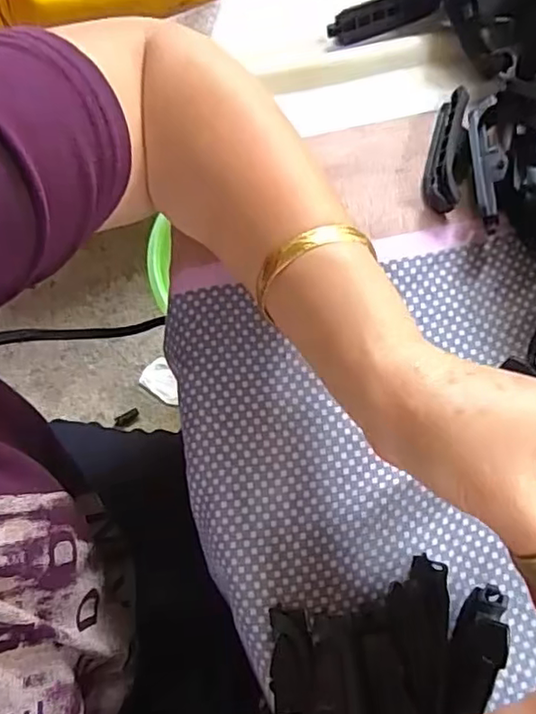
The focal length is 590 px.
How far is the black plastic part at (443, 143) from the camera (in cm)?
31.8
